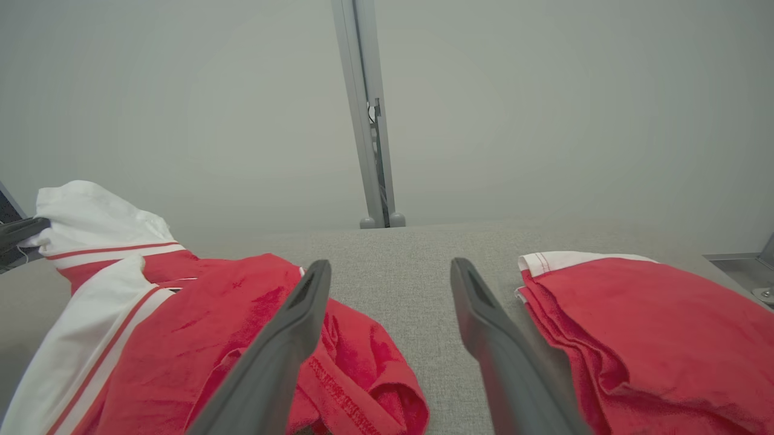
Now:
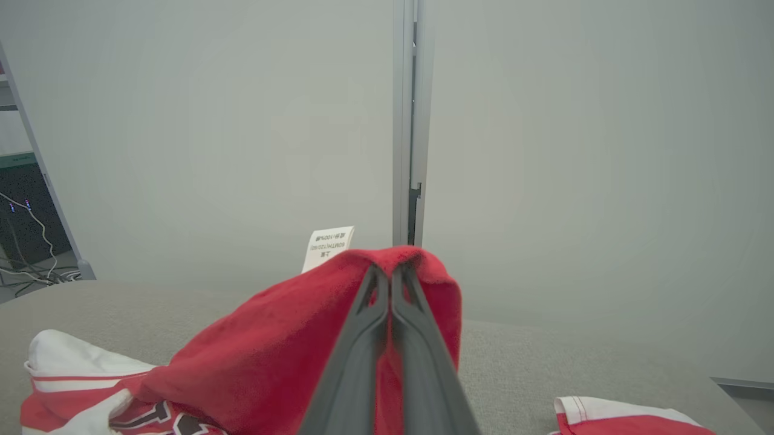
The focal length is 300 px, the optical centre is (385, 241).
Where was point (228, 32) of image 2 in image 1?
out of view
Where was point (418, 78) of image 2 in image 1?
out of view
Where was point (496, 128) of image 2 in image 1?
[448, 24]
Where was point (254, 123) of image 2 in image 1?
[189, 61]
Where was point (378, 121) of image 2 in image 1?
[321, 36]
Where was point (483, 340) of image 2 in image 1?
[454, 235]
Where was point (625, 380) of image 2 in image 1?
[591, 245]
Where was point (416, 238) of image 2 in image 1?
[385, 162]
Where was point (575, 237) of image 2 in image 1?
[542, 134]
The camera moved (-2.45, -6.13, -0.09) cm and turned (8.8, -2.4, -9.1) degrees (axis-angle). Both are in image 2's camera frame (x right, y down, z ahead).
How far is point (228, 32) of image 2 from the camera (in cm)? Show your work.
Match in image 1: out of view, so can't triangulate
Depth ≈ 59.0 cm
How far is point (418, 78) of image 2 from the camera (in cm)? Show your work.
Match in image 1: out of view, so can't triangulate
Depth ≈ 57.0 cm
